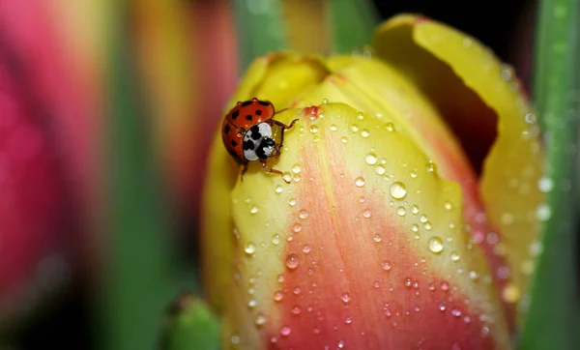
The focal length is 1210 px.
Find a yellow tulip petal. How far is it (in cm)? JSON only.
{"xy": [477, 124], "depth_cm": 11.6}
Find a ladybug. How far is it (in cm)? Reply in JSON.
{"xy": [252, 133], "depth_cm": 10.4}
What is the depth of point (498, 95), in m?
0.110
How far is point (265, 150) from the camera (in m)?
0.102
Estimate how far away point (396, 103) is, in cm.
11.0
